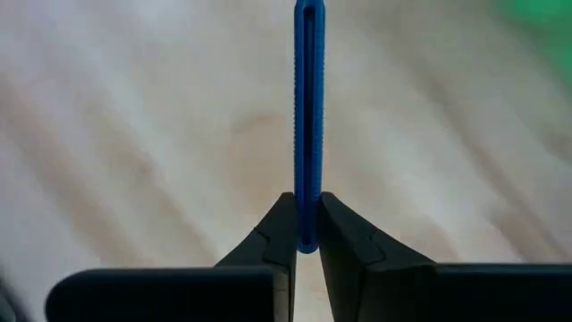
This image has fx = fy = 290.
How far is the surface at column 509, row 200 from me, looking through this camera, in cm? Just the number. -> 18.5
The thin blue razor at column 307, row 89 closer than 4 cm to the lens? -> No
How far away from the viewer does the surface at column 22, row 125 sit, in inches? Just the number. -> 7.9
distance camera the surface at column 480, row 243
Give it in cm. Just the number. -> 18.7
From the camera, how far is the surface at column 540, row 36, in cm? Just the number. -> 18.0
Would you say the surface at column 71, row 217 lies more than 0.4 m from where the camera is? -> No
